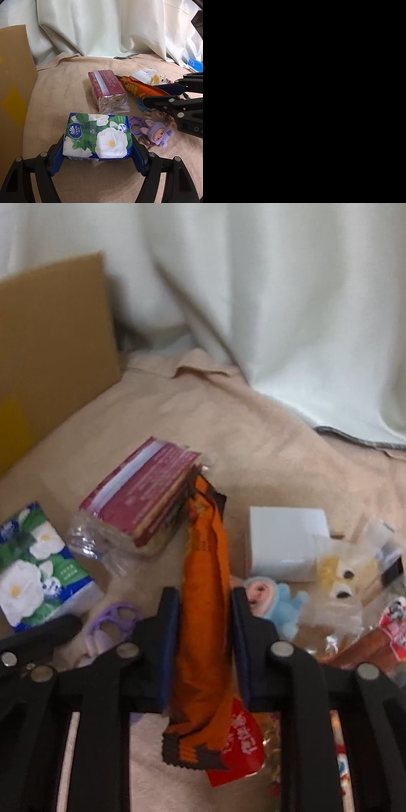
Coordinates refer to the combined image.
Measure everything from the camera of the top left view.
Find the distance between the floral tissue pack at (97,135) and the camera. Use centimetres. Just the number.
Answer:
9.2
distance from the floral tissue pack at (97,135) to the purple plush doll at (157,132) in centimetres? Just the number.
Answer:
7.3
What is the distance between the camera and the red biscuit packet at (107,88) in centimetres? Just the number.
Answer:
13.0
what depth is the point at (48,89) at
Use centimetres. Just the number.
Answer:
18.4
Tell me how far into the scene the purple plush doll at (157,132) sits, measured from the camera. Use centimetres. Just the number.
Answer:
9.8
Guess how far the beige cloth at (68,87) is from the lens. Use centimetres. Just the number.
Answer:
18.7
